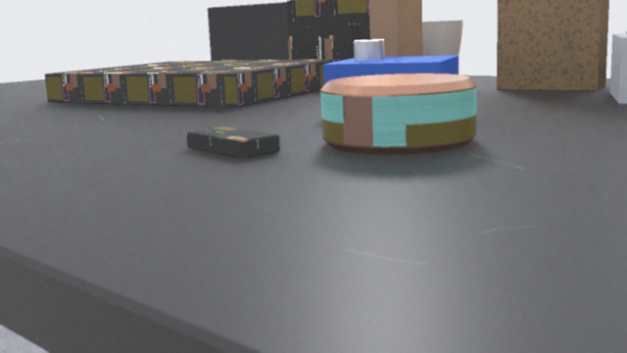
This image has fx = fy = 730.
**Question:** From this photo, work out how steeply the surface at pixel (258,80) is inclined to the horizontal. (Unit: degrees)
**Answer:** 90 deg

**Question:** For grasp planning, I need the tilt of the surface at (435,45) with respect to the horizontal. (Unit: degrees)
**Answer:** 81 deg

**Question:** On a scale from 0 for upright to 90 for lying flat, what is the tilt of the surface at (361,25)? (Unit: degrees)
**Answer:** 0 deg

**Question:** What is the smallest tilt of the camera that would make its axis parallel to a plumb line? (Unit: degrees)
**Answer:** 78 deg

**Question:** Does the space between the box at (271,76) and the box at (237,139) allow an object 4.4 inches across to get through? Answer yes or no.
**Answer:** Yes

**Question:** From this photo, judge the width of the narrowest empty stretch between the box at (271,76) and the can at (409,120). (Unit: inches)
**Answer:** 7.7 inches

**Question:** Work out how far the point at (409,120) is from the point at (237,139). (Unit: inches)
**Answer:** 3.5 inches

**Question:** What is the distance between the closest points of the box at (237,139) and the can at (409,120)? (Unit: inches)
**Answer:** 1.0 inches

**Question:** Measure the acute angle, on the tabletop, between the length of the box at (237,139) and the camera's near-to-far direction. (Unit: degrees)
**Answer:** 40 deg

